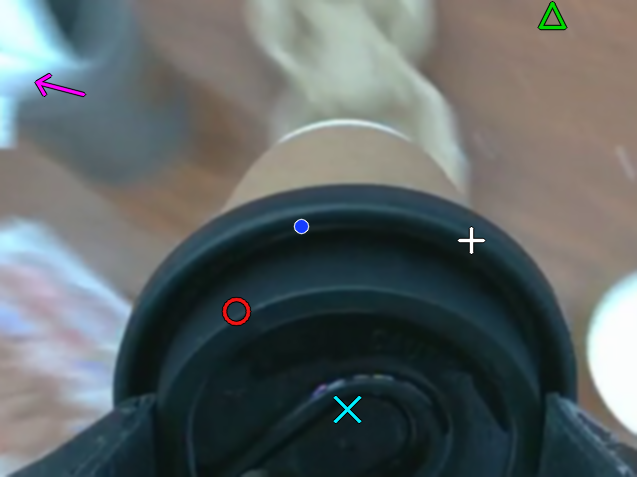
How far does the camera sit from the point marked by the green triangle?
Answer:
56.3 centimeters
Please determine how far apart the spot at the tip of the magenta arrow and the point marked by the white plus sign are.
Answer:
33.3 centimeters
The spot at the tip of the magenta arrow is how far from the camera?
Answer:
41.1 centimeters
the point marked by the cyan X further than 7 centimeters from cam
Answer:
yep
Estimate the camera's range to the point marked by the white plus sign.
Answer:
13.3 centimeters
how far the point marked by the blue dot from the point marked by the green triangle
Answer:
48.6 centimeters
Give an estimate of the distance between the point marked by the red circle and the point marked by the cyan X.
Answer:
2.7 centimeters
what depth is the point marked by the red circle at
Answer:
12.6 centimeters
